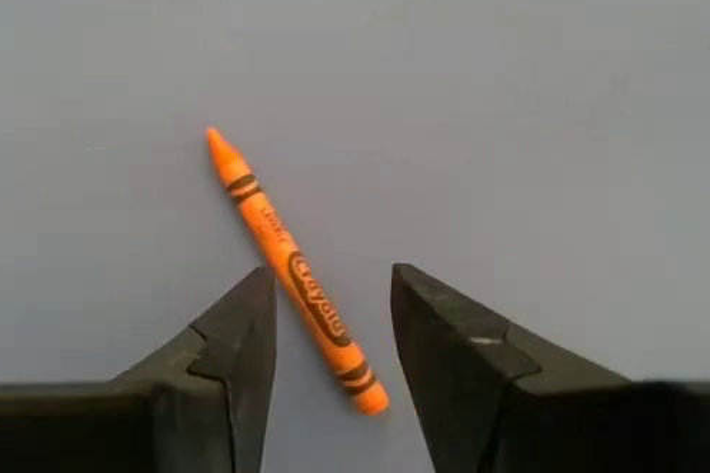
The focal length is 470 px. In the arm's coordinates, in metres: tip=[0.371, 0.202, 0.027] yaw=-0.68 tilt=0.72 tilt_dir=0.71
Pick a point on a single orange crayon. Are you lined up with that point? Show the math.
Single orange crayon: pixel (295, 272)
Going straight down, the gripper lands at: (316, 308)
Offset right in the image ~ -0.005 m
Offset up in the image ~ 0.010 m
Image right, in the arm's axes = (cos(yaw), sin(yaw)) = (cos(-0.68), sin(-0.68)) = (0.778, -0.629)
Image up, in the arm's axes = (-sin(yaw), cos(yaw)) = (0.629, 0.778)
Move = offset right * image right + offset up * image up = -0.005 * (0.778, -0.629) + 0.010 * (0.629, 0.778) = (0.002, 0.011) m
New position = tip + move = (0.371, 0.202) + (0.002, 0.011) = (0.373, 0.213) m
Distance to move = sqrt(0.002**2 + 0.011**2) = 0.011 m
Lined up (within 0.02 m)? 0.011 < 0.02, so yes
